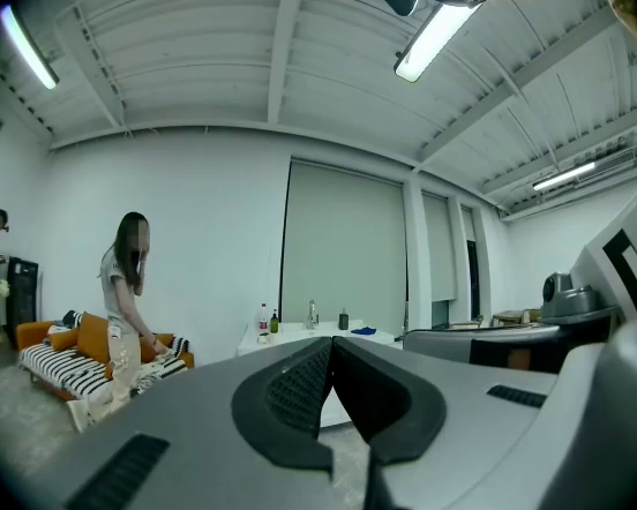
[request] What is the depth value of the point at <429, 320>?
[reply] About 196 centimetres
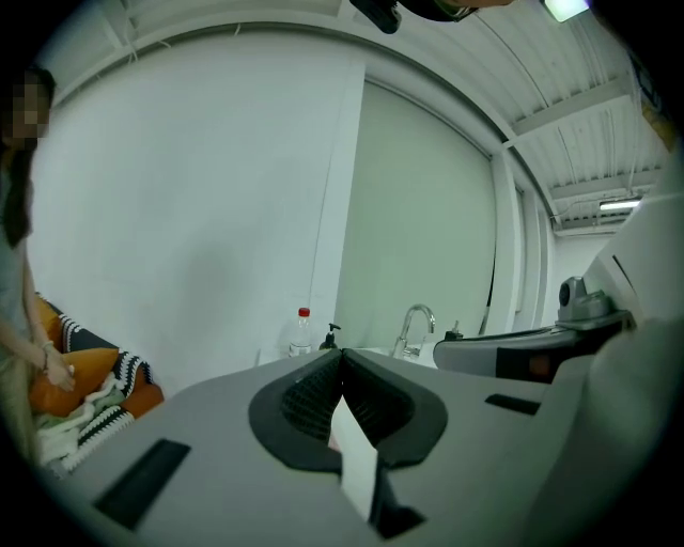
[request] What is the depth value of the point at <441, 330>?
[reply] About 102 centimetres
